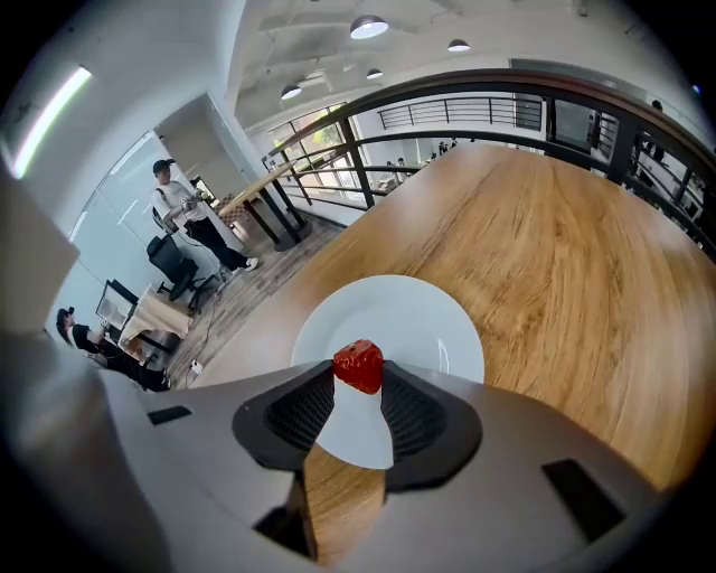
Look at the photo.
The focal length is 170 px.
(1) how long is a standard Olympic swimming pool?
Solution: An Olympic swimming pool is 50 meters long.
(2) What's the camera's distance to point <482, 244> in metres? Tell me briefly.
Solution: Its depth is about 0.161 m.
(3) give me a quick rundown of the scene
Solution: A gripper is holding a red, strawberry-like object over a white plate on a wood-look table. Behind the table there's a dark railing overlooking a bright open space with hanging lamps. Off to the left, one person in a cap is standing and another is seated low near a desk and office chair.
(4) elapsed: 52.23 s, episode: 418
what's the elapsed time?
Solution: 52.23 s
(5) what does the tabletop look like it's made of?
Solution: It looks like wood, or a wood-grain finish.
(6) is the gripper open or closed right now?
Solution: Closed on a red object
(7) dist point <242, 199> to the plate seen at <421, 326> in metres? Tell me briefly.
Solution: Just about 1.503 m.
